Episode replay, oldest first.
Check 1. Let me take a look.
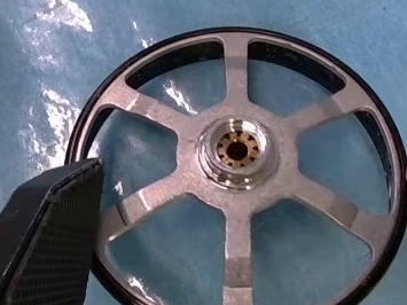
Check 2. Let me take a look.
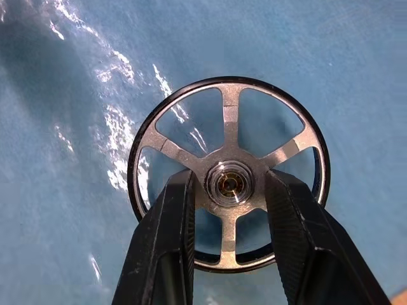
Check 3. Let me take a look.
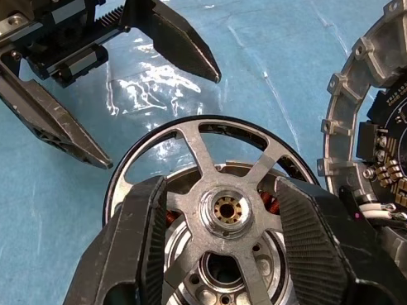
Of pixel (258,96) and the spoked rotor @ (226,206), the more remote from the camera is pixel (258,96).
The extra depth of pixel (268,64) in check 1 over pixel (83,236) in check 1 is 4.9 cm.
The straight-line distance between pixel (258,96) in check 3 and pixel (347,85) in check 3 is 9.8 cm.
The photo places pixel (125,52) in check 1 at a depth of 13.8 cm.
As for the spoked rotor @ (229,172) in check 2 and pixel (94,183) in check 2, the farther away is pixel (94,183) in check 2.
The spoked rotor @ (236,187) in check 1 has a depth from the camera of 9.8 cm.
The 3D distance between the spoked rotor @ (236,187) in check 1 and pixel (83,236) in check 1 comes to 3.3 cm.
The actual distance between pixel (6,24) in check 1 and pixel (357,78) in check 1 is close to 10.6 cm.
